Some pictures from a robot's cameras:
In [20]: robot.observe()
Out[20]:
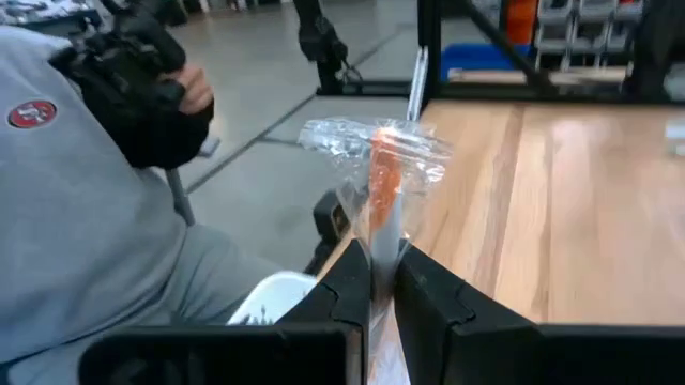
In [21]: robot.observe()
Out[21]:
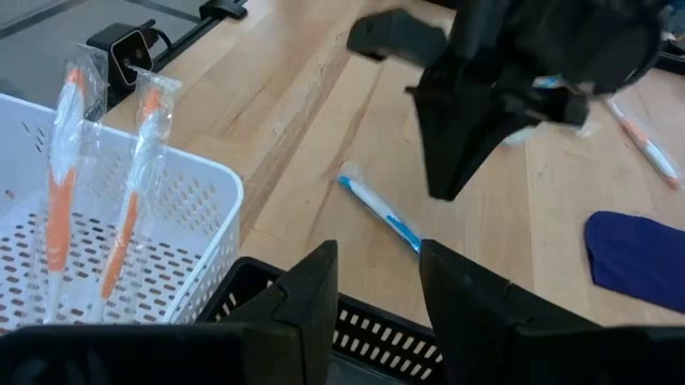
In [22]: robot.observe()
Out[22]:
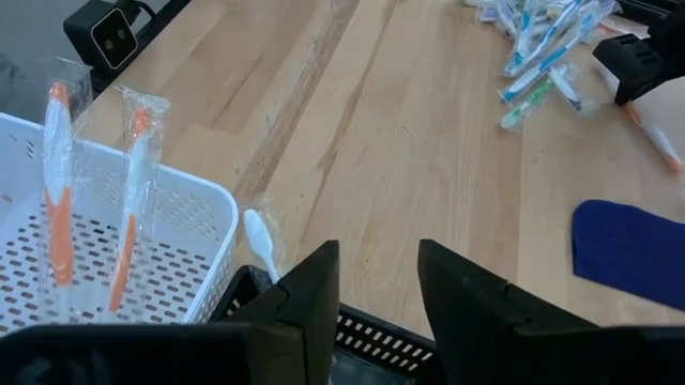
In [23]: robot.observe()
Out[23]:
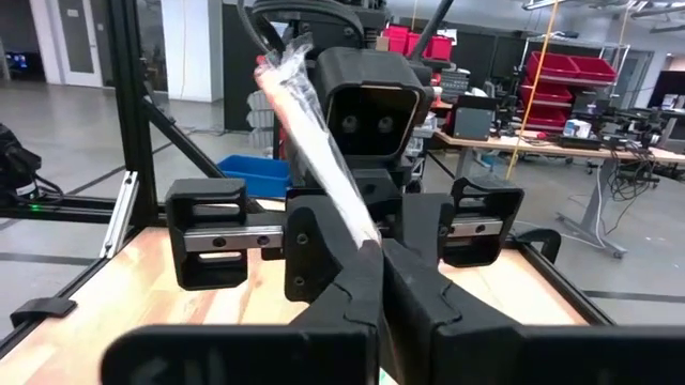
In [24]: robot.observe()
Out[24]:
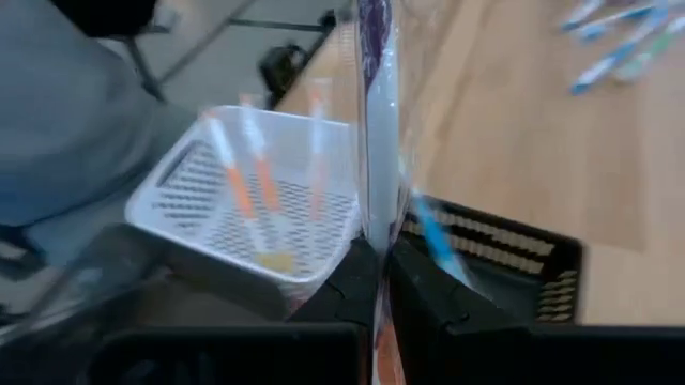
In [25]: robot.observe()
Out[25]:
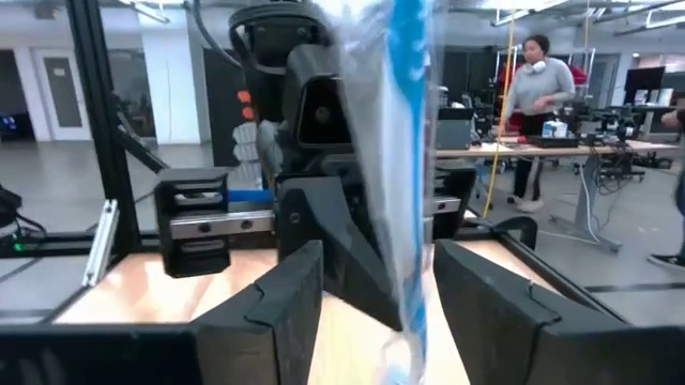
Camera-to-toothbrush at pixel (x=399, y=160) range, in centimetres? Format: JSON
{"estimate_cm": 10.1}

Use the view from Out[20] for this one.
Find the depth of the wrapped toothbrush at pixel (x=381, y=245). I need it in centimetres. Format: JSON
{"estimate_cm": 9.4}

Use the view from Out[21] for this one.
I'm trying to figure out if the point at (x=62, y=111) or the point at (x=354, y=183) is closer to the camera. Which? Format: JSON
{"estimate": "point at (x=62, y=111)"}

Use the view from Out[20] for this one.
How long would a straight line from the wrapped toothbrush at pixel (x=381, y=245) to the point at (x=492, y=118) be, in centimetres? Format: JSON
{"estimate_cm": 61.7}

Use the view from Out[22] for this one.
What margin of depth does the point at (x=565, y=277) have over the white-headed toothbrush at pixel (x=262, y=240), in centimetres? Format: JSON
{"estimate_cm": 9.4}

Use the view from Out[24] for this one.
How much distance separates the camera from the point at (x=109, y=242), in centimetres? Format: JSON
{"estimate_cm": 30.0}

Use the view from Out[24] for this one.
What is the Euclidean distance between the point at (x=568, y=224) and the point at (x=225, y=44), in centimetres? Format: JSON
{"estimate_cm": 246.4}

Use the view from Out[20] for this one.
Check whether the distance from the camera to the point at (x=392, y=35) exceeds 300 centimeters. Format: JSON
{"estimate": true}

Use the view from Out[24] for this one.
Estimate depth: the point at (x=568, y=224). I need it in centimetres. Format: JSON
{"estimate_cm": 31.0}

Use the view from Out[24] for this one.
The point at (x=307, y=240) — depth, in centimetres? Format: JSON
{"estimate_cm": 34.3}

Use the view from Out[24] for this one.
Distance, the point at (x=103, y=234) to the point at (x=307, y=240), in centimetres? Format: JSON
{"estimate_cm": 17.8}

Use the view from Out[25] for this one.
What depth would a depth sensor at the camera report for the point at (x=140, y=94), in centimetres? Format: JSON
{"estimate_cm": 465.4}

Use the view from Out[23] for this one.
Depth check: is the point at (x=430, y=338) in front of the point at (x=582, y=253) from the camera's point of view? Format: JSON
{"estimate": true}

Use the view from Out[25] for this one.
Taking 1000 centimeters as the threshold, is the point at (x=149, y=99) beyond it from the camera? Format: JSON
{"estimate": false}

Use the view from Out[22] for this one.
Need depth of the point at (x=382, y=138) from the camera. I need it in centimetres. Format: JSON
{"estimate_cm": 35.4}

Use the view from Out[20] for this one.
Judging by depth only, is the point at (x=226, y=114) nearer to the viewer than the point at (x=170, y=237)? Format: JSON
{"estimate": false}

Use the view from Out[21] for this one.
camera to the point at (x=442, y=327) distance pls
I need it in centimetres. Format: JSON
{"estimate_cm": 8.7}

